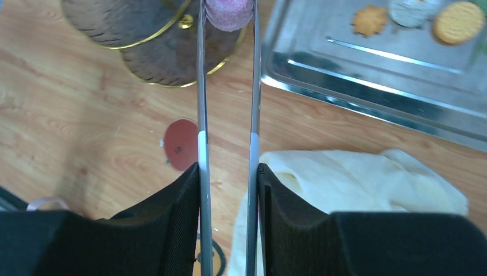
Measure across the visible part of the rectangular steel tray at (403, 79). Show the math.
Real size ≈ 12.8 cm
Edges: (369, 115), (396, 24)
Apparent size = sqrt((396 - 369)^2 + (115 - 24)^2) = 95 px
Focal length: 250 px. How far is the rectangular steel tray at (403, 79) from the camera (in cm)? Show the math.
Depth = focal length * real size / apparent size = 250 * 12.8 / 95 = 33.7 cm
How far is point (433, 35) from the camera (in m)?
0.316
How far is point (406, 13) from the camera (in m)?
0.310
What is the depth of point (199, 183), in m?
0.127
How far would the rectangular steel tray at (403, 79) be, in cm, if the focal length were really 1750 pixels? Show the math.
Depth = focal length * real size / apparent size = 1750 * 12.8 / 95 = 235.8 cm
